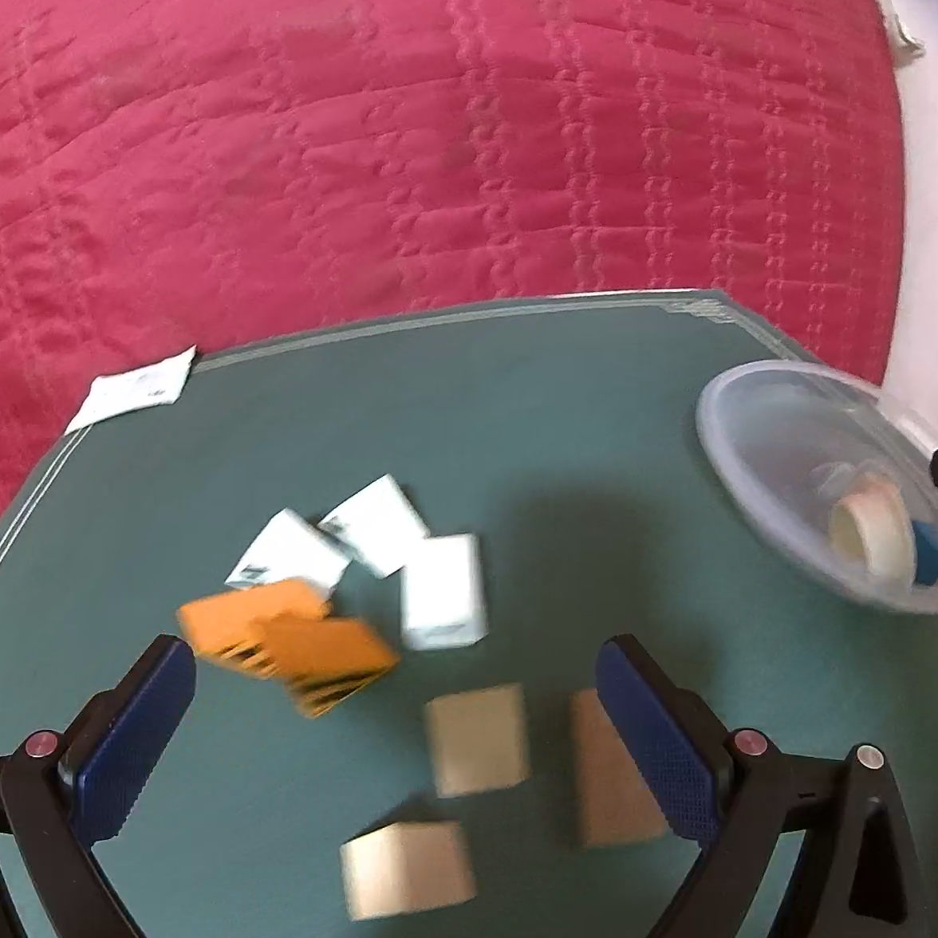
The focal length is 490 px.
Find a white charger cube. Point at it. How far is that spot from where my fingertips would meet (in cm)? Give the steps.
Where the fingertips would meet: at (398, 623), depth ≈ 13.1 cm
White charger cube: at (442, 588), depth ≈ 19.6 cm
Ahead = object depth − fingertip depth = 19.6 − 13.1 = 6.5 cm
Right of the fingertips ≈ 1.8 cm
Down from the fingertips ≈ 0.3 cm
Straight-line distance = √(ahead² + right² + down²) = √(6.5² + 1.8² + 0.3²) = 6.8 cm
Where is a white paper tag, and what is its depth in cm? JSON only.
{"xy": [158, 382], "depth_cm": 46.9}
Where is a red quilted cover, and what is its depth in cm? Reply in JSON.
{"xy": [114, 152], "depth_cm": 37.0}
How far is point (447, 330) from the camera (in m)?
0.454
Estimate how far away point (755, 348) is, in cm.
35.9
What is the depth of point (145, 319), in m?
0.486
